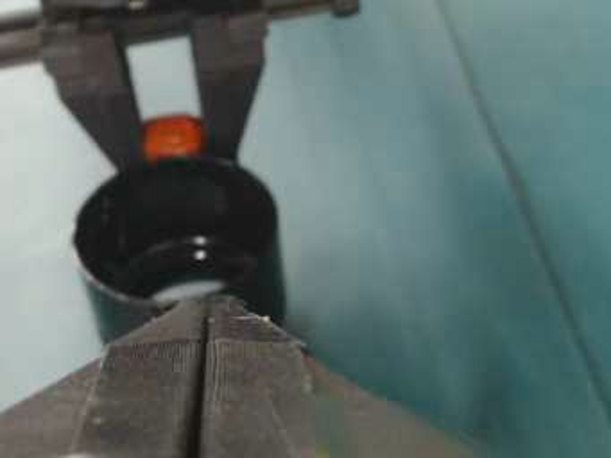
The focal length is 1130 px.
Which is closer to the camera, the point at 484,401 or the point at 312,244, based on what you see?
the point at 484,401

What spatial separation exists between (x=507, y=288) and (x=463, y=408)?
6.4 cm

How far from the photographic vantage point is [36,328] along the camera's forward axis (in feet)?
1.50

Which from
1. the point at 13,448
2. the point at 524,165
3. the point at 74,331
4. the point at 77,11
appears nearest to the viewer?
the point at 13,448

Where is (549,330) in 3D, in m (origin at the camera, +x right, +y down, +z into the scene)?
(0.095, 0.040, 0.441)

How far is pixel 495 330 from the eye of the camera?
443 millimetres

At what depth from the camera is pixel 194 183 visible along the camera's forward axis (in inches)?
16.49

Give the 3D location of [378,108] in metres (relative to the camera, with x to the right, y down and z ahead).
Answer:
(0.035, -0.057, 0.546)

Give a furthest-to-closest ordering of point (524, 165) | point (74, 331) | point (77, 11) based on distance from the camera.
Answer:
1. point (524, 165)
2. point (74, 331)
3. point (77, 11)

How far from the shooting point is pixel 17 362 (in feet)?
1.46

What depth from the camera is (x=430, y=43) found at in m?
0.58

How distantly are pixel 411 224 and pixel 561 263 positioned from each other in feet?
0.22

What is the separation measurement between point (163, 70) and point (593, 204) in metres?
0.23

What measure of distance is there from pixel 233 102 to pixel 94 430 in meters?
0.34

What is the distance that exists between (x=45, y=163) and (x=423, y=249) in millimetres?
185

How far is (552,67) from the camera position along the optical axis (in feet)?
1.84

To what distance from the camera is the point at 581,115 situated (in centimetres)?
53.3

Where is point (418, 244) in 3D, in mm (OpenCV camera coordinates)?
(48, 7, 479)

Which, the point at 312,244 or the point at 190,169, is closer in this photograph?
the point at 190,169

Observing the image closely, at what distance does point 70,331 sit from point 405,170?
0.17 metres

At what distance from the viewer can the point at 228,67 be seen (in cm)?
40.5

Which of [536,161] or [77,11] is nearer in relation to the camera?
[77,11]

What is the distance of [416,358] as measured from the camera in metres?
0.43
